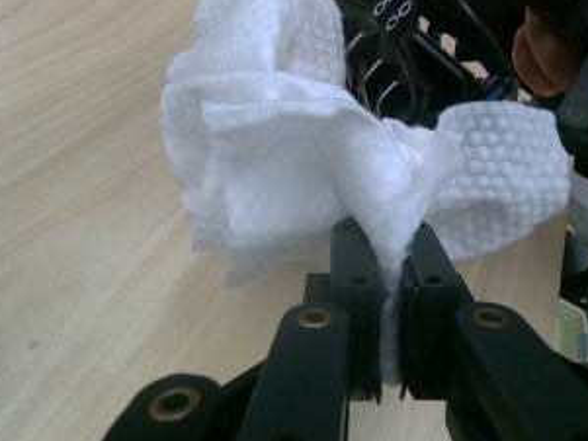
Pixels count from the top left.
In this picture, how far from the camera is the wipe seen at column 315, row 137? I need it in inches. 3.8 inches
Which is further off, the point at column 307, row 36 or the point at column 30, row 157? the point at column 30, row 157
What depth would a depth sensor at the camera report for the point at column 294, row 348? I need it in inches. 2.4 inches
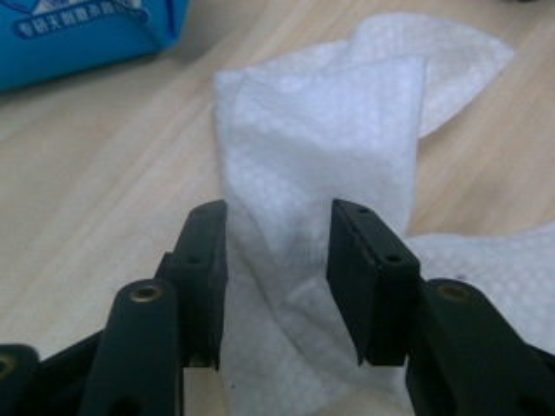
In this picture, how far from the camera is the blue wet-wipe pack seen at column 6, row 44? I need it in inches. 4.0 inches
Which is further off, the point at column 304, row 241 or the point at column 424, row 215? the point at column 424, row 215
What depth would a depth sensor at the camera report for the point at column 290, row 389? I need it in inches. 3.7 inches
